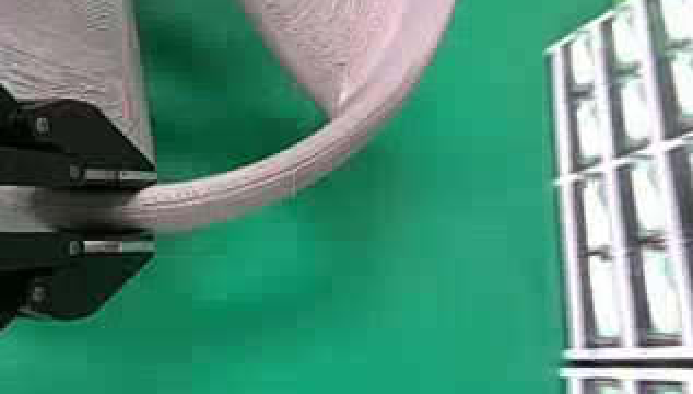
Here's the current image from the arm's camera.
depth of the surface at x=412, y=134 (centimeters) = 39.3
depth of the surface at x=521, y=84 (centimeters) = 47.5
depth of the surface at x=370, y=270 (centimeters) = 33.9
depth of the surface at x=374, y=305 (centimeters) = 33.1
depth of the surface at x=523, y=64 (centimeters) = 48.5
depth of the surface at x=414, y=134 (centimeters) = 39.4
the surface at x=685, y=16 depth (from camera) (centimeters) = 39.4
